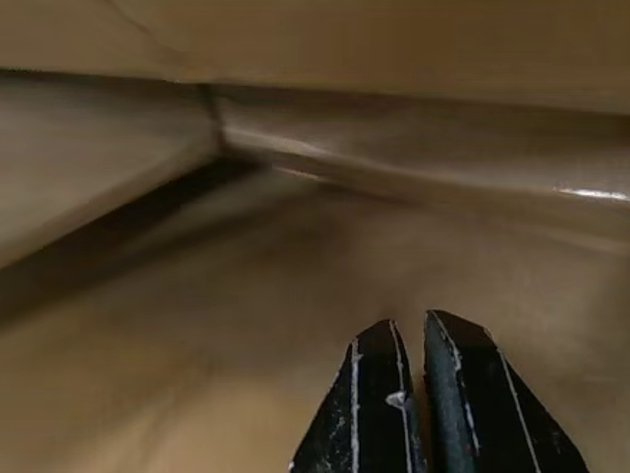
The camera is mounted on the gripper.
[request] Which sits closer to the camera, the spot at pixel x=183, y=430 or the spot at pixel x=551, y=423, in this frame?
[reply] spot at pixel x=551, y=423
[request] Which sits closer to the camera, the spot at pixel x=148, y=445 or the spot at pixel x=511, y=453, in this frame?
[reply] spot at pixel x=511, y=453
[request] Which sits closer to the camera, the spot at pixel x=573, y=308 or the spot at pixel x=448, y=470, in this frame?
[reply] spot at pixel x=448, y=470
[request] Could you work out the distance between the spot at pixel x=183, y=430 and the spot at pixel x=511, y=453, in centimetres? Digits only.
[reply] 6
